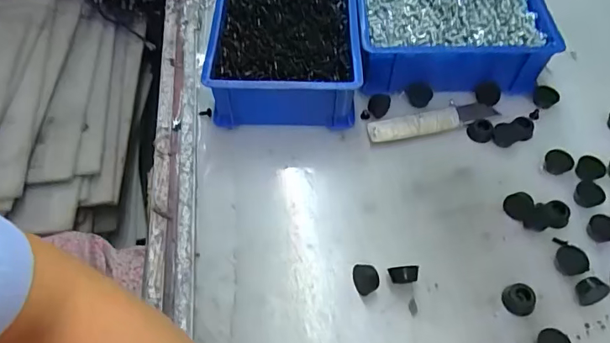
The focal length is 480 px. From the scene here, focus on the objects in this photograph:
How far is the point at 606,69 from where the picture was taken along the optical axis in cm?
52.3

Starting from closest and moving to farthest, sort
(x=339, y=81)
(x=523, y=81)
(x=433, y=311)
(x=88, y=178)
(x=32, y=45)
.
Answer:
(x=433, y=311)
(x=339, y=81)
(x=523, y=81)
(x=88, y=178)
(x=32, y=45)

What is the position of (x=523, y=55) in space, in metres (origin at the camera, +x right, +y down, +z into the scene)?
(0.211, -0.111, 0.458)

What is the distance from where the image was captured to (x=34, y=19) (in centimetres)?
100.8

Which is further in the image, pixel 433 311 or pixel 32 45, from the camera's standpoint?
pixel 32 45

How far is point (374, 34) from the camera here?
476mm

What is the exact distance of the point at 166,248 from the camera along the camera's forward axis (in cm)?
40.2

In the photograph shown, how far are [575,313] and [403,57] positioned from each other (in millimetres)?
263

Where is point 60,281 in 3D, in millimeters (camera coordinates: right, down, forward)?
(-145, 65, 281)

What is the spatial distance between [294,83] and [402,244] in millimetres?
169

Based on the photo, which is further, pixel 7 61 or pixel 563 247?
pixel 7 61

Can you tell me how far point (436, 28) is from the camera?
0.481 metres

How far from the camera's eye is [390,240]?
0.407 meters

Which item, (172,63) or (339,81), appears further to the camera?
(172,63)

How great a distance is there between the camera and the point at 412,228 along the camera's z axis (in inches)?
16.37

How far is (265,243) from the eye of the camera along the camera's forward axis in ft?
1.345

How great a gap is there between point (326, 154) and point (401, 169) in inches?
2.83

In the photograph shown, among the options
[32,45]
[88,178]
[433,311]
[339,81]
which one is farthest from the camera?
[32,45]

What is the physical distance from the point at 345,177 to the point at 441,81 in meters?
0.151

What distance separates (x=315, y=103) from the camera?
44.6cm

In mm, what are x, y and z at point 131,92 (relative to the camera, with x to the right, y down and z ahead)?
(-376, -170, 1031)

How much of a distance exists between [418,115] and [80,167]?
0.662 metres

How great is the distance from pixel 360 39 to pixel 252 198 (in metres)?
0.181
